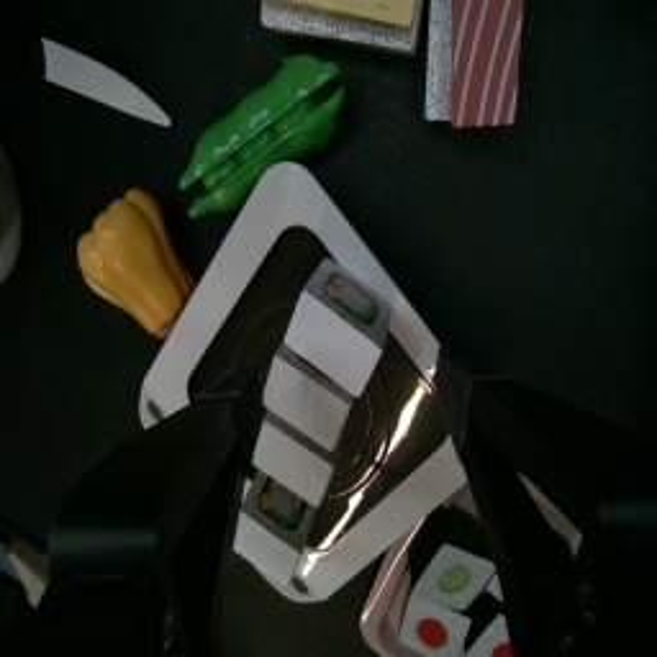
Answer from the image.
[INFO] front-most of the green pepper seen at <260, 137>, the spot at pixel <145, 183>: The green pepper seen at <260, 137>
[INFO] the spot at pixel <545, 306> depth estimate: 0.203 m
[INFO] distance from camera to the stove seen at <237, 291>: 0.209 m
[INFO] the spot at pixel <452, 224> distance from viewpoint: 0.206 m
